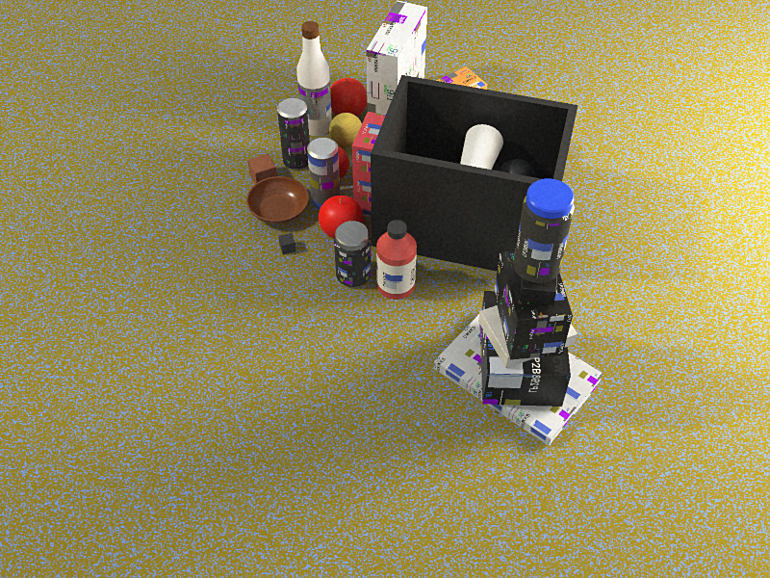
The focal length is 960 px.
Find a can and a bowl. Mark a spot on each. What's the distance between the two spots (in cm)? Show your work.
Can: pixel (294, 132), depth ≈ 171.5 cm
Bowl: pixel (277, 199), depth ≈ 173.8 cm
Offset across the image ≈ 12.3 cm
Depth offset = 173.8 - 171.5 = 2.3 cm
Straight-line distance = √(offset across the image² + depth offset²) = √(12.3² + 2.3²) = 12.5 cm
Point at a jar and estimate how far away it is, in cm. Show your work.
Location: (543, 230)
Edges: (519, 226), (567, 235)
Size in pixels = √((567 - 519)² + (235 - 226)²) = 49 px
Actual size ≈ 6.1 cm
Distance = focal length × actual size / size in pixels = 960 × 6.1 / 49 = 119.5 cm
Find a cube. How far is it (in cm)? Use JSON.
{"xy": [287, 244], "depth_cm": 164.4}
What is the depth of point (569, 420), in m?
1.454
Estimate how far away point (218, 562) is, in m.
1.313
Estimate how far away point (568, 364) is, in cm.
139.2
